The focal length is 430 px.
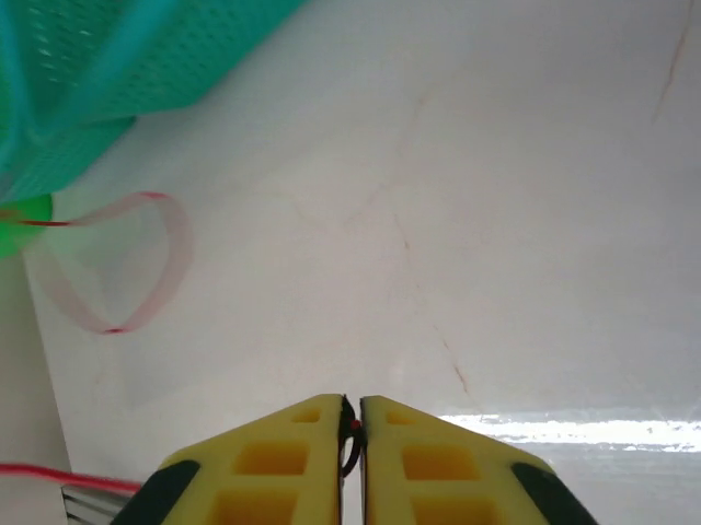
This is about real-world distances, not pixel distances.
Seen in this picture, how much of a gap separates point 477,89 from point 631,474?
0.18 m

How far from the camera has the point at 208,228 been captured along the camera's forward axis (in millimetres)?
349

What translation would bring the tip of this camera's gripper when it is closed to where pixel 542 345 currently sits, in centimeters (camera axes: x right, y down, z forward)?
(8.9, 0.5, 10.5)

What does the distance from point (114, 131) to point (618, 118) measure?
15.71 inches

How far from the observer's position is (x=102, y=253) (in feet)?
1.57

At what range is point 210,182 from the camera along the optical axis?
339 millimetres

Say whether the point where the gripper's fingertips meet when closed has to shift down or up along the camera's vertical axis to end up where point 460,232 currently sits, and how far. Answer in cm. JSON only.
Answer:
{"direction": "up", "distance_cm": 4.9}

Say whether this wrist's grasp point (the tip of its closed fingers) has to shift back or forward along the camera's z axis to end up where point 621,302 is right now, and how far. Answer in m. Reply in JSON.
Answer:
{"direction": "forward", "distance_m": 0.084}

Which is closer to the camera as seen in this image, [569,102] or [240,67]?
[569,102]

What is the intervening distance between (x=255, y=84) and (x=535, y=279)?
0.22m

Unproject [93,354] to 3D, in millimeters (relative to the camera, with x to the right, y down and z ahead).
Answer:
(-319, 116, 534)

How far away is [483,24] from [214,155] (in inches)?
8.49

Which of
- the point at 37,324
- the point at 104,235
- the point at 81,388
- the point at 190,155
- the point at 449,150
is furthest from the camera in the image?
the point at 37,324

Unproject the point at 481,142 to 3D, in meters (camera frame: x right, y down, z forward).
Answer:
(0.063, -0.057, 0.205)

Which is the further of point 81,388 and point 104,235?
point 81,388

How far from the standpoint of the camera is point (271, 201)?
0.982 ft

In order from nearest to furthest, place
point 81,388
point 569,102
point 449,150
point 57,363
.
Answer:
point 569,102, point 449,150, point 81,388, point 57,363

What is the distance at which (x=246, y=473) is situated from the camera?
2.59 inches

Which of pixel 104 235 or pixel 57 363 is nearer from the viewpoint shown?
pixel 104 235

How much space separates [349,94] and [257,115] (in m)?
0.08

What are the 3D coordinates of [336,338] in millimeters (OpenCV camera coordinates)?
(-7, 49, 278)

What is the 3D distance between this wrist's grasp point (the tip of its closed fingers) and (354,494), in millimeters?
228

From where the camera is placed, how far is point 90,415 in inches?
22.40

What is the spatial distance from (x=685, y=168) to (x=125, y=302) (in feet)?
1.57

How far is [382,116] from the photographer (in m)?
0.24

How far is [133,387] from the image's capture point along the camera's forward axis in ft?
1.55

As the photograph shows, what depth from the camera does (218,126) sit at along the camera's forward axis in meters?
0.32
